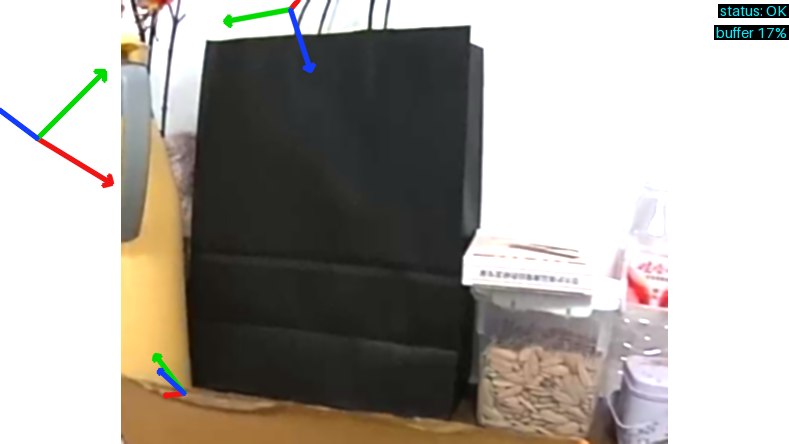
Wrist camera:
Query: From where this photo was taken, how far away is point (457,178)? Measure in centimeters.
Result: 49.3 cm
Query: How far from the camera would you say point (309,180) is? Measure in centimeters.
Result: 54.0 cm
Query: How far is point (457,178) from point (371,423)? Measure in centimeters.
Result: 21.5 cm
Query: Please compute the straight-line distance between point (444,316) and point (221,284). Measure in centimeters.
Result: 20.6 cm
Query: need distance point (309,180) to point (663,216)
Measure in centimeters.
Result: 31.5 cm
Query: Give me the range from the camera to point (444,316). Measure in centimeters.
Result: 50.8 cm
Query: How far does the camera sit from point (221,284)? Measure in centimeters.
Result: 56.3 cm
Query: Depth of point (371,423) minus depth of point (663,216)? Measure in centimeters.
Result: -19.1 cm
